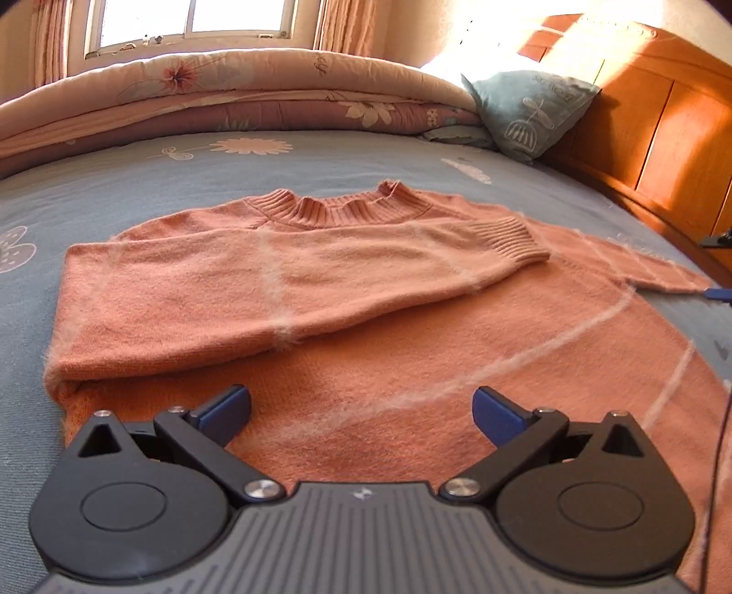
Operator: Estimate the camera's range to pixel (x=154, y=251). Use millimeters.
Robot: 209 mm.
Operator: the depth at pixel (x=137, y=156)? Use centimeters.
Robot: 46.4 cm.
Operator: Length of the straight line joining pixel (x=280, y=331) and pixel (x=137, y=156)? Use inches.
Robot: 21.6 in.
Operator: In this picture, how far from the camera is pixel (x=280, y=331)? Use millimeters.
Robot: 161 mm.
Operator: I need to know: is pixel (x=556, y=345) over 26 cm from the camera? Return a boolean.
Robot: False
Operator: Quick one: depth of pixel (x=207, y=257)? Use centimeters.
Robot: 21.1 cm.
